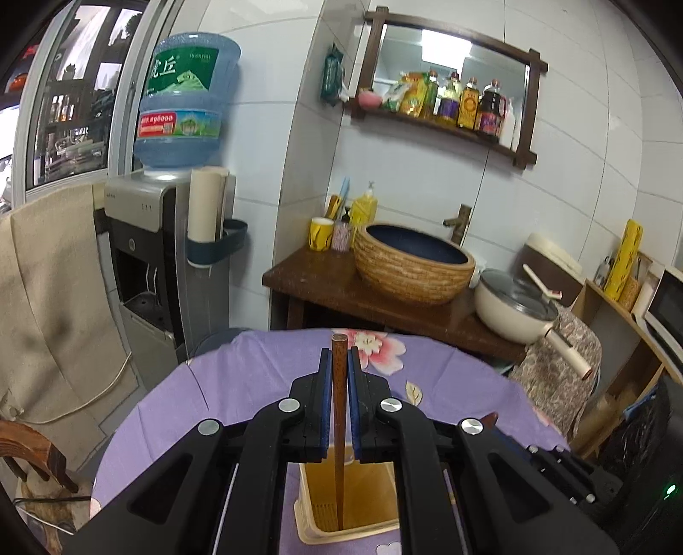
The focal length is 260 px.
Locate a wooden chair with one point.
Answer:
[30, 453]

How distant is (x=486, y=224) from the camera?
0.91 meters

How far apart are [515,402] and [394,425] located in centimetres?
50.0

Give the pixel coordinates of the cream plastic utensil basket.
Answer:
(312,517)

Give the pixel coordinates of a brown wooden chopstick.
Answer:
[338,427]

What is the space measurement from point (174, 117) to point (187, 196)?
208mm

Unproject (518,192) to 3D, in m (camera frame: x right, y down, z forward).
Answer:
(0.704, -0.378, 0.818)

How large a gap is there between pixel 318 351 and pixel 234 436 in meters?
0.40

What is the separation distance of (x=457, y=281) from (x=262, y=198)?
1.914 feet

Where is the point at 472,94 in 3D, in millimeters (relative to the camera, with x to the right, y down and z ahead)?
(466, -683, 654)

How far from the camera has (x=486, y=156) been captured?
804 mm

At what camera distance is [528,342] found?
588 mm

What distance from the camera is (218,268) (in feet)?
2.48

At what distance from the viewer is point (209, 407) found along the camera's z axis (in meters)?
0.31

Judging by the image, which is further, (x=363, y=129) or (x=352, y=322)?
(x=363, y=129)

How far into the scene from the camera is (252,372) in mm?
383

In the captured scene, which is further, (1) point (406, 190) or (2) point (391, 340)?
(1) point (406, 190)

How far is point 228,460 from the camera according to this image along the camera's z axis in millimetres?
60

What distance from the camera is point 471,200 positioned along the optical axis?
89.1 cm

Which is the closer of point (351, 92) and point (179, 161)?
point (179, 161)
